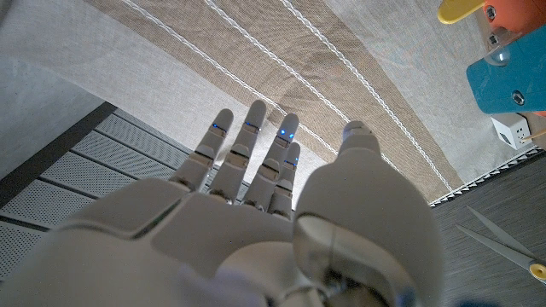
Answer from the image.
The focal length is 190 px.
> Is the spot at pixel (148, 118) set back farther from the camera than the spot at pixel (480, 84)?
Yes.
> Measure how far the spot at pixel (283, 61) and the spot at pixel (155, 41) are from each other. (Unit: millimeters)
339 millimetres.
> I'd like the distance from the camera to the spot at pixel (173, 38). (Unit: millimeters)
492 millimetres.
> Kindly provide the distance between the spot at pixel (148, 118) and the spot at pixel (480, 84). (Unit: millimeters)
855 millimetres.
> Can you tell how far the spot at pixel (246, 43) is from the camera, in millimeters?
502 millimetres.
> Where along the depth axis is the spot at pixel (283, 61), counting from the camera, in millimeters?
534 millimetres.
